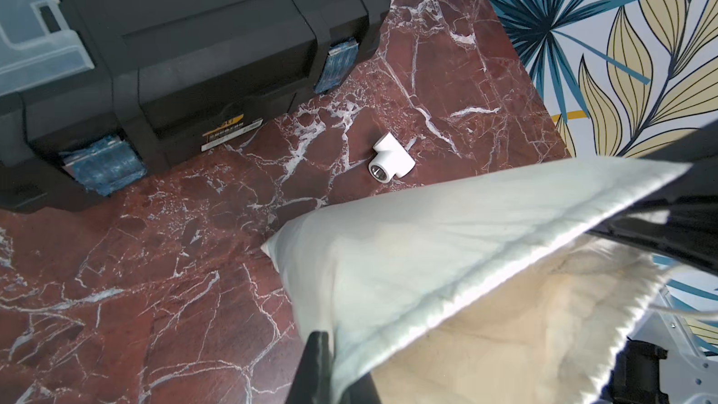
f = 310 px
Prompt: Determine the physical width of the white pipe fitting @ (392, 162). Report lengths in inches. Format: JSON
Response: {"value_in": 2.4}

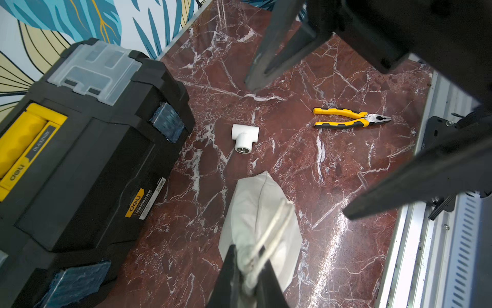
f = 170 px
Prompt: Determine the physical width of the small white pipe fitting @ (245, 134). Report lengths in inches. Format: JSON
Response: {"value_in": 2.4}

